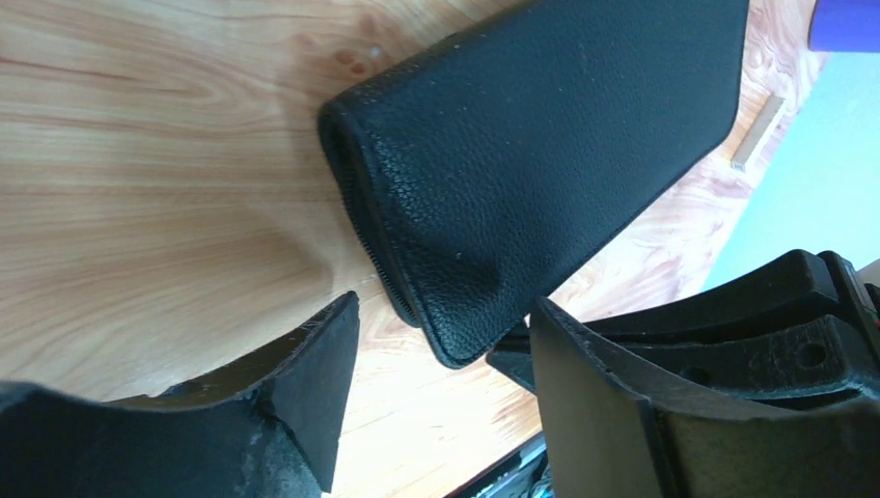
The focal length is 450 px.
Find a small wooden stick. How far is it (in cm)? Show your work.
Pixel: (768, 118)
Endpoints: (736, 168), (781, 97)
Size in the image = √((781 − 736)² + (168 − 97)²) = 84 px
Actual size ≈ 8.3 cm
Distance = focal length × actual size ÷ size in the image = 450 × 8.3 ÷ 84 = 44.5 cm
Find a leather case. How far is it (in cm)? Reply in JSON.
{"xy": [512, 142], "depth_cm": 14.2}
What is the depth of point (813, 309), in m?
0.14
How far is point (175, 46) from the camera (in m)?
0.09
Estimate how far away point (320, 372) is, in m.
0.10
